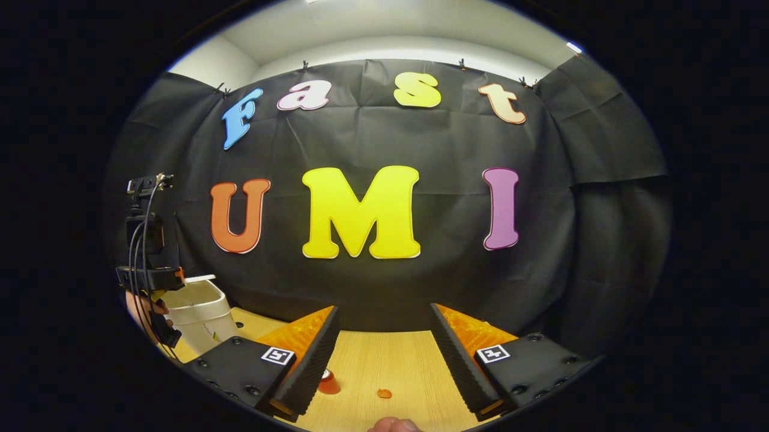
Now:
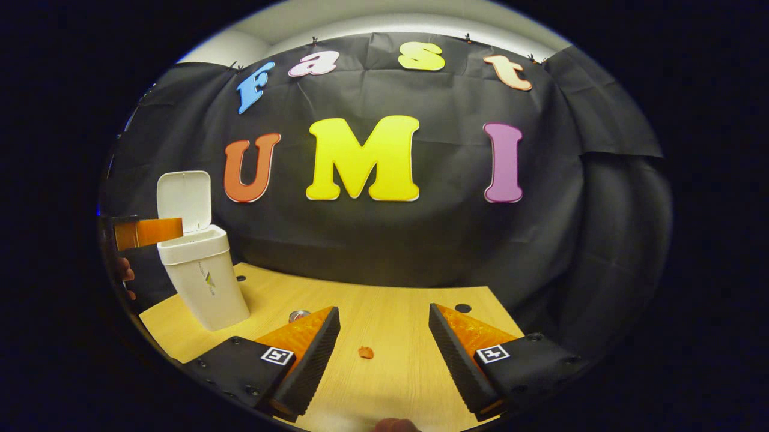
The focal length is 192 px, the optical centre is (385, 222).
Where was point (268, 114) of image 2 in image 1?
[255, 153]
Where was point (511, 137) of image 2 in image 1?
[509, 182]
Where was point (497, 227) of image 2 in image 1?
[495, 271]
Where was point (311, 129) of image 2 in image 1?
[304, 180]
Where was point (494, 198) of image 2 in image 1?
[492, 246]
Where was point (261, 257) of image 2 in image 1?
[257, 305]
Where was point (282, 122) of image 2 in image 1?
[271, 164]
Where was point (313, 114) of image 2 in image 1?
[305, 159]
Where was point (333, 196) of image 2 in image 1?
[332, 255]
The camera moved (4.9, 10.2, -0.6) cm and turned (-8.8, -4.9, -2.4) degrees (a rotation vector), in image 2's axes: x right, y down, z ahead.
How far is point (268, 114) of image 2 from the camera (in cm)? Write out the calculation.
Match in image 1: (255, 153)
Lens distortion: too large to triangulate
Estimated depth: about 53.6 cm
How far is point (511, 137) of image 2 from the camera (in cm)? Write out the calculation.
Match in image 1: (509, 182)
Lens distortion: too large to triangulate
Estimated depth: about 48.9 cm
